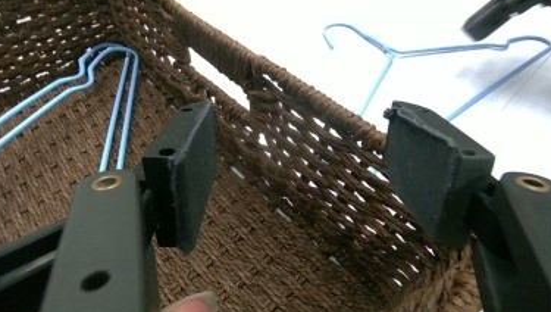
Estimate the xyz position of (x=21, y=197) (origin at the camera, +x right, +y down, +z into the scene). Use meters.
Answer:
(-0.193, 0.032, 0.243)

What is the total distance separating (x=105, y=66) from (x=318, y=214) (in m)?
0.281

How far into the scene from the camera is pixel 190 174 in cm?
8.4

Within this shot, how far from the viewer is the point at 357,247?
19.4 cm

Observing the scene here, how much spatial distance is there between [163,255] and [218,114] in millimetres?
108

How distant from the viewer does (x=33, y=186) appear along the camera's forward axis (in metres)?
0.250

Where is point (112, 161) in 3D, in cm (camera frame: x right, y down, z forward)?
(-13.5, 0.4, 26.6)

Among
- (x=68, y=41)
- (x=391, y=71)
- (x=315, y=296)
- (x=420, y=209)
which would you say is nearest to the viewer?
(x=420, y=209)

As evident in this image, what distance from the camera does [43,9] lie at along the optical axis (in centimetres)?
28.9

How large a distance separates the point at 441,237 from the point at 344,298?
0.140 metres

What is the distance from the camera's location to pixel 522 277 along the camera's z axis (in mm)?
58

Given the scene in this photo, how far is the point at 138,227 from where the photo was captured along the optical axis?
2.46 inches

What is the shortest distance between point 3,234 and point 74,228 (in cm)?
22.6

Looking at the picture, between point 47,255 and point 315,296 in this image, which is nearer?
point 47,255

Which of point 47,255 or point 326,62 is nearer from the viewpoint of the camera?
point 47,255

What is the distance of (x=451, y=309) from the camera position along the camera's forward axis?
9.6 centimetres

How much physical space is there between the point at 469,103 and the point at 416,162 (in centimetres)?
29.7

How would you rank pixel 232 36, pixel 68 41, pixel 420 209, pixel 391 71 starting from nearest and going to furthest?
pixel 420 209
pixel 68 41
pixel 391 71
pixel 232 36

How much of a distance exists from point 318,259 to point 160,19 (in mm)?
213

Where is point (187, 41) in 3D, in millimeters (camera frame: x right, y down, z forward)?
(-64, -83, 231)

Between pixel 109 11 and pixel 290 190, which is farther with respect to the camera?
pixel 109 11

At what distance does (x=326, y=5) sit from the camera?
452 millimetres

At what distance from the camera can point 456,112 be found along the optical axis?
326mm
